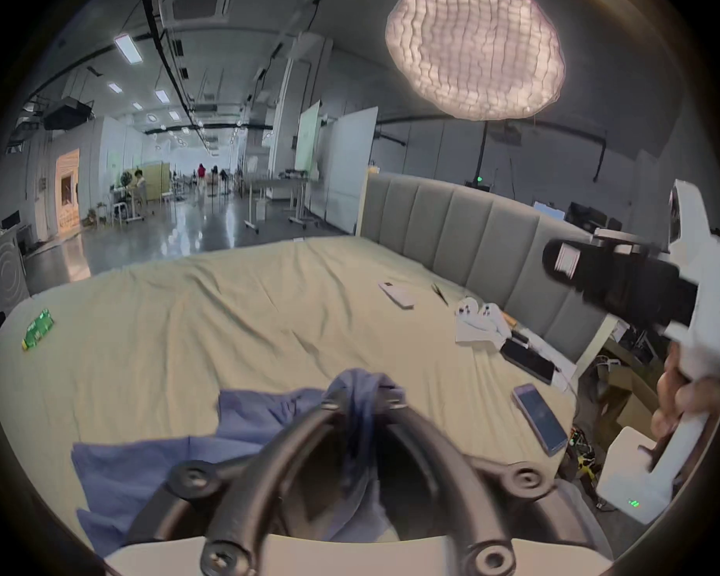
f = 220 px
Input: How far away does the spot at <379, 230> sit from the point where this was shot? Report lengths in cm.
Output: roughly 102.8 cm
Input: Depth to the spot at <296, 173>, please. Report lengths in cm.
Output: roughly 308.9 cm
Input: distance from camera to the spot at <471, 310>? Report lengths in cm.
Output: roughly 56.0 cm
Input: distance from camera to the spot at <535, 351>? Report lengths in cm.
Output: roughly 45.5 cm
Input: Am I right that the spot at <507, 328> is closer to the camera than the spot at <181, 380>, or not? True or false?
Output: false
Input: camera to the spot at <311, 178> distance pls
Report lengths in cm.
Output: roughly 326.5 cm
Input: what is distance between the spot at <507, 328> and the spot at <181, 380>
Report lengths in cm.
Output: roughly 73.8 cm
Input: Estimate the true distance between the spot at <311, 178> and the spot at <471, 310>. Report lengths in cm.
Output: roughly 344.8 cm
